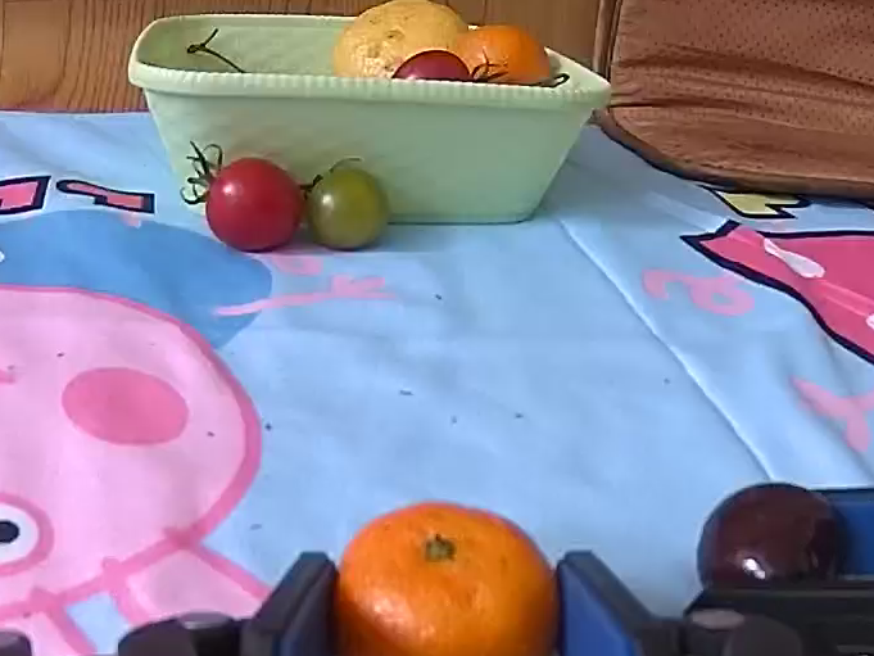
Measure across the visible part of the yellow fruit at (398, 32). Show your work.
Physical size ≈ 5.7 cm
Endpoints: (333, 65), (448, 9)
Apparent size = sqrt((448 - 333)^2 + (65 - 9)^2) = 128 px
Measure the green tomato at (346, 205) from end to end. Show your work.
Physical size ≈ 2.8 cm
Endpoints: (336, 165), (357, 247)
Apparent size = sqrt((357 - 336)^2 + (247 - 165)^2) = 85 px
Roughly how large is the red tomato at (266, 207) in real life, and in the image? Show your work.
Physical size ≈ 3.2 cm
Endpoints: (207, 192), (302, 216)
Apparent size = sqrt((302 - 207)^2 + (216 - 192)^2) = 98 px
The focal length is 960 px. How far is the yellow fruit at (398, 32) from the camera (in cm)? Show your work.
Distance from the camera = focal length * physical size / apparent size = 960 * 5.7 / 128 = 42.8 cm
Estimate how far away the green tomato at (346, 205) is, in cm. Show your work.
Distance from the camera = focal length * physical size / apparent size = 960 * 2.8 / 85 = 31.6 cm
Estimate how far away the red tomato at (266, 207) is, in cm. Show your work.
Distance from the camera = focal length * physical size / apparent size = 960 * 3.2 / 98 = 31.3 cm
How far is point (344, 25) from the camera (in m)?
0.44
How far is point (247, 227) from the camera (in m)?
0.29
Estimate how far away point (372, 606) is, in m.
0.14
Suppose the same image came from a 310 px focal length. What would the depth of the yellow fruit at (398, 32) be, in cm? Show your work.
Distance from the camera = focal length * physical size / apparent size = 310 * 5.7 / 128 = 13.8 cm
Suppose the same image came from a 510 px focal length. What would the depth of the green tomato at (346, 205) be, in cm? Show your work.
Distance from the camera = focal length * physical size / apparent size = 510 * 2.8 / 85 = 16.8 cm
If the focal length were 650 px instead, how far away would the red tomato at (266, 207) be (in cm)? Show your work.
Distance from the camera = focal length * physical size / apparent size = 650 * 3.2 / 98 = 21.2 cm
